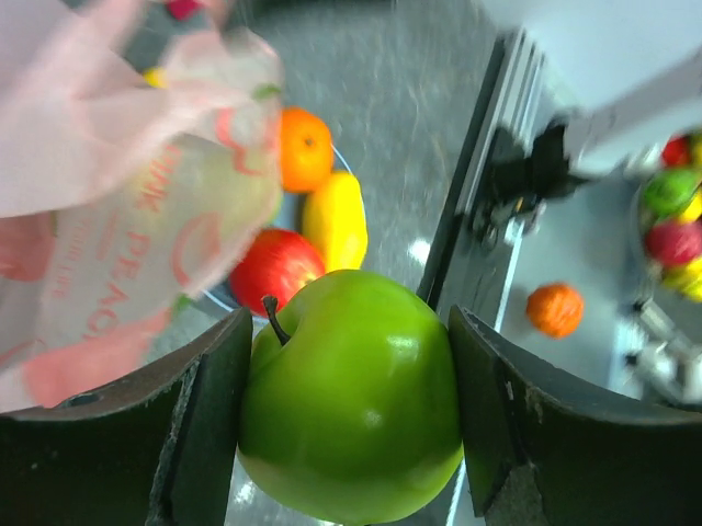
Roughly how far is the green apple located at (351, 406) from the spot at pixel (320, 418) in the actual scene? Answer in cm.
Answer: 0.8 centimeters
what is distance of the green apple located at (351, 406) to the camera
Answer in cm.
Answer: 11.0 centimeters
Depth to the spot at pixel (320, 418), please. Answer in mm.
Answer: 110 millimeters
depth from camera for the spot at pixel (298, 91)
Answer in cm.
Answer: 46.2 centimeters
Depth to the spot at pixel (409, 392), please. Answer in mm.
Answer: 115 millimeters
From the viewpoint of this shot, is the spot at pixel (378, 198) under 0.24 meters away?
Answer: No
